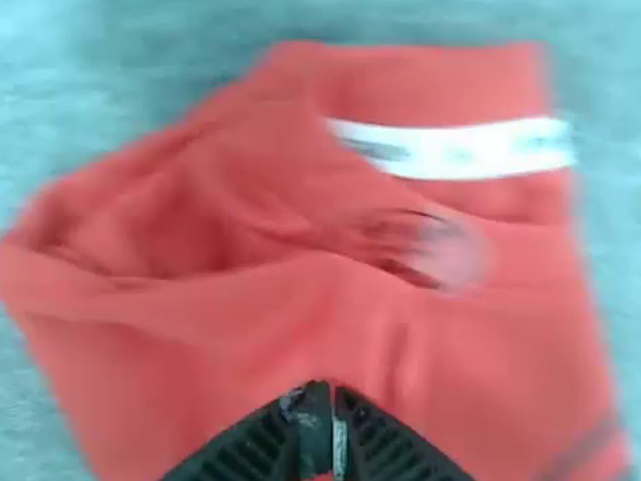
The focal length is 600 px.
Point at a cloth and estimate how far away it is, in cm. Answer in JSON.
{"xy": [229, 261], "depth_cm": 13.2}
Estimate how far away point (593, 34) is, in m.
0.144
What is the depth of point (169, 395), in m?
0.136
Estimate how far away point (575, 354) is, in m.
0.150
